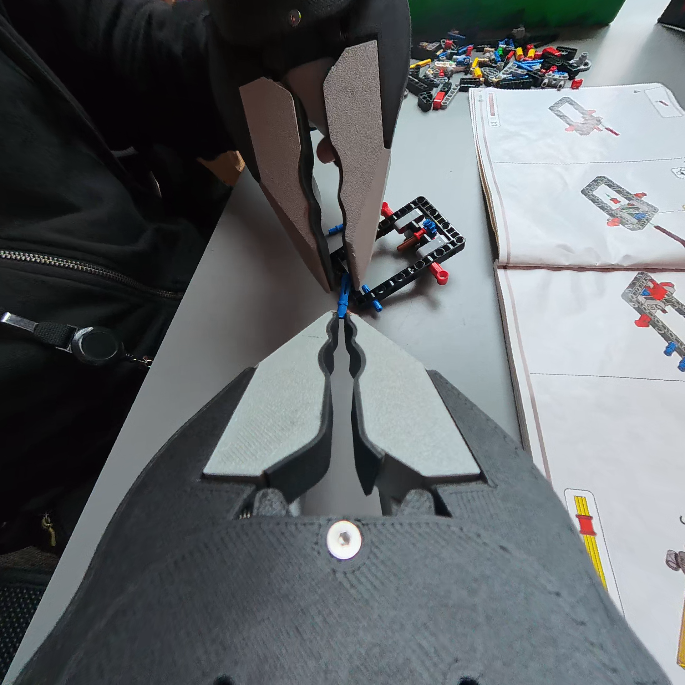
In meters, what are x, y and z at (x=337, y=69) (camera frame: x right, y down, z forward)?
(-0.002, -0.118, 0.125)

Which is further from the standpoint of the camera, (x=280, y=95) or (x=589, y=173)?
(x=589, y=173)

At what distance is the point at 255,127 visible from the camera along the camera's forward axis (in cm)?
13.7

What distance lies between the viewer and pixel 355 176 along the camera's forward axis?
13.2 cm

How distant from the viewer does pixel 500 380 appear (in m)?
0.18

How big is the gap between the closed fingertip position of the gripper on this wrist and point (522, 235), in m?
0.16

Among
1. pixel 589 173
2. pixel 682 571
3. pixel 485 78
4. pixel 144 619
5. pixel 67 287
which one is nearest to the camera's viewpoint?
pixel 144 619

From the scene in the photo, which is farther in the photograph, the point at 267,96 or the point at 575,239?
the point at 575,239

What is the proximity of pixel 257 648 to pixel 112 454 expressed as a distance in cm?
19.7

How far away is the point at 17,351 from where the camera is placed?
0.18 m

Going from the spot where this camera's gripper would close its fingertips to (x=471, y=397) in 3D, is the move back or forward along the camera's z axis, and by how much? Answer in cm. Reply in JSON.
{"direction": "forward", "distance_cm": 2.4}

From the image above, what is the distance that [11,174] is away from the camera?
0.20 m

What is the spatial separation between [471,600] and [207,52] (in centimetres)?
34.2

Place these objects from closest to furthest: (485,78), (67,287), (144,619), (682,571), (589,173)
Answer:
(144,619), (682,571), (67,287), (589,173), (485,78)

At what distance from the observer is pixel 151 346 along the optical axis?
0.26 m

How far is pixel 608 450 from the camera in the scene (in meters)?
0.15

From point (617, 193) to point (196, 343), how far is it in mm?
354

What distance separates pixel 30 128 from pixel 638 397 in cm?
43.7

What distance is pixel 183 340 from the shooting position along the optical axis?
215 millimetres

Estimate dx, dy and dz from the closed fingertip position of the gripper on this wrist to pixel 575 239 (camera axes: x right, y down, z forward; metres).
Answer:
(0.173, -0.063, 0.061)

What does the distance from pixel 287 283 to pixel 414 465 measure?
0.19 m

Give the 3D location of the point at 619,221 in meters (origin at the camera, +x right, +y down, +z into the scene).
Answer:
(0.211, -0.093, 0.219)

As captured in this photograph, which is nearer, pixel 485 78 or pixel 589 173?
pixel 589 173

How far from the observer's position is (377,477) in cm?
7.2

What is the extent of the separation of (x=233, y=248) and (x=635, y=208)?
326 millimetres

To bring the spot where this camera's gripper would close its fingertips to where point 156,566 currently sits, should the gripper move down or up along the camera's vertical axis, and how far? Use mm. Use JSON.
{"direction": "down", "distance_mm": 50}

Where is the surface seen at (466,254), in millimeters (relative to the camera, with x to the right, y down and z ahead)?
(98, -69, 228)
